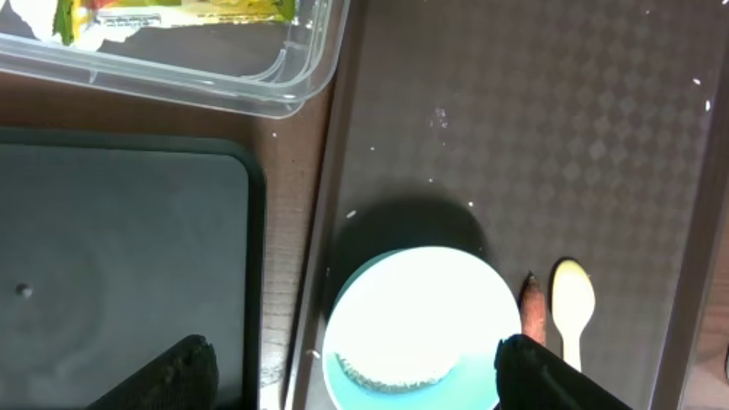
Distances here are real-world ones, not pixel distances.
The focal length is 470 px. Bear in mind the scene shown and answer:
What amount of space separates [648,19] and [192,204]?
336 millimetres

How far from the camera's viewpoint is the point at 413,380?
0.320 metres

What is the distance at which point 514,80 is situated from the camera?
316mm

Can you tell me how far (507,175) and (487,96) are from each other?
5.5cm

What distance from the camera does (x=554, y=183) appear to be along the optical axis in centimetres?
33.2

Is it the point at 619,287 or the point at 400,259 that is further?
the point at 619,287

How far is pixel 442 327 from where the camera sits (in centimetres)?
31.8

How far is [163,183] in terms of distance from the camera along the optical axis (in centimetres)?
27.5

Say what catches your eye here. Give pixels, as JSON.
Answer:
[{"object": "clear tub", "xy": [292, 69]}]

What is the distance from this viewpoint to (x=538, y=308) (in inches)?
12.80

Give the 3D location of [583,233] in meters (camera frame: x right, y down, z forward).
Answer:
(0.157, 0.020, 0.342)

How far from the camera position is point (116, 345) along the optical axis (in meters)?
0.281

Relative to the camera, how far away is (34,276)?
0.871 ft

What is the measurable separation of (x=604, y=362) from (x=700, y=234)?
121 millimetres

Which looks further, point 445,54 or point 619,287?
point 619,287

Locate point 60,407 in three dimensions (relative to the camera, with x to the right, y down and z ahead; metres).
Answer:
(-0.182, 0.121, 0.278)

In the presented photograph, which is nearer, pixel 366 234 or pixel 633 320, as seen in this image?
pixel 366 234

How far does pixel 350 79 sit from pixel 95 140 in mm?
153
